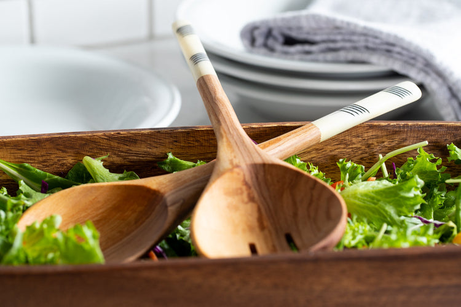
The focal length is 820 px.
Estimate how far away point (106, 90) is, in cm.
64.0
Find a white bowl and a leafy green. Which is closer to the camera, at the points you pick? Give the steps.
White bowl: pixel (298, 101), depth ≈ 58.0 cm
Leafy green: pixel (384, 199), depth ≈ 43.7 cm
Comparison: 43.7 < 58.0
Answer: leafy green
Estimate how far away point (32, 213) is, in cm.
40.6
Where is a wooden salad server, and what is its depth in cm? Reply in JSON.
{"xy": [181, 190], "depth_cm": 41.7}
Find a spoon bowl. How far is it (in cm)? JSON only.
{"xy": [267, 213], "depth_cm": 41.4}
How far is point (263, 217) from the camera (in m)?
0.412
